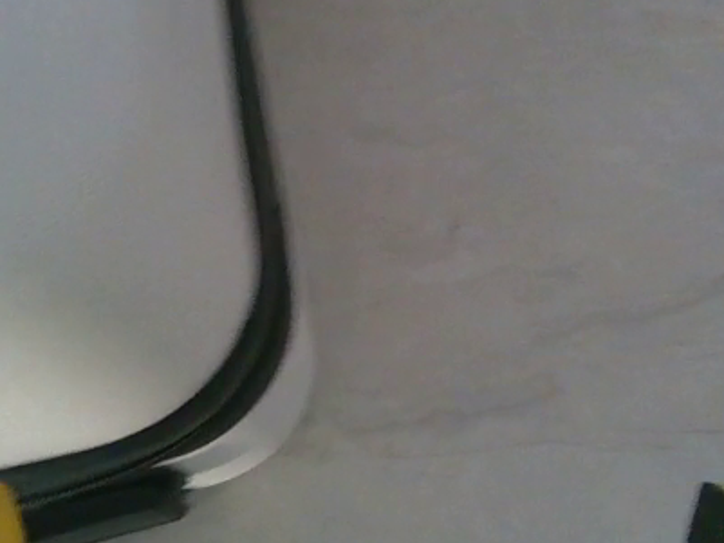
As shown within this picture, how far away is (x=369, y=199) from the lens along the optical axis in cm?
34.5

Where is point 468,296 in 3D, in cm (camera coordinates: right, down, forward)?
(4.7, 1.1, 31.3)

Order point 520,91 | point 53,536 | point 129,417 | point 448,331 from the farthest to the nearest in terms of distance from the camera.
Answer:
1. point 520,91
2. point 448,331
3. point 53,536
4. point 129,417

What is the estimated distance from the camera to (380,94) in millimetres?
375

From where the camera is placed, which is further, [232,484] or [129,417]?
[232,484]

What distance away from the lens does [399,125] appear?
36.4 cm

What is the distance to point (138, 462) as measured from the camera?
0.667ft

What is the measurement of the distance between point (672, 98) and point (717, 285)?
0.336 ft

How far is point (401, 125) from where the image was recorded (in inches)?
14.31

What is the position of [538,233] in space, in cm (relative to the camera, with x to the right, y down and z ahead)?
(8.0, -1.7, 32.2)

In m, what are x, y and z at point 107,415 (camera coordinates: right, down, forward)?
(-0.061, 0.035, 0.169)

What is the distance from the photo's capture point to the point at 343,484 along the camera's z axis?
11.15 inches

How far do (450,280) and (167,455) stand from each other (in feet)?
0.510

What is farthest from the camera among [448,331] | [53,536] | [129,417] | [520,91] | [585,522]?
[520,91]

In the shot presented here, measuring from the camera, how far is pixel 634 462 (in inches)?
10.67

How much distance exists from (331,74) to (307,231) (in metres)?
0.101

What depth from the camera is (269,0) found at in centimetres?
42.2

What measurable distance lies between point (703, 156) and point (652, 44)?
2.87 inches

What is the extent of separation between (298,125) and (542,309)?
16.0 cm

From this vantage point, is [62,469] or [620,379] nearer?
[62,469]

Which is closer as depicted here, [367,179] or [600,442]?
[600,442]

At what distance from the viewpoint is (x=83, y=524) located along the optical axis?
0.226 m

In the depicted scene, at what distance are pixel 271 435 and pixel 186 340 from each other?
0.371 ft
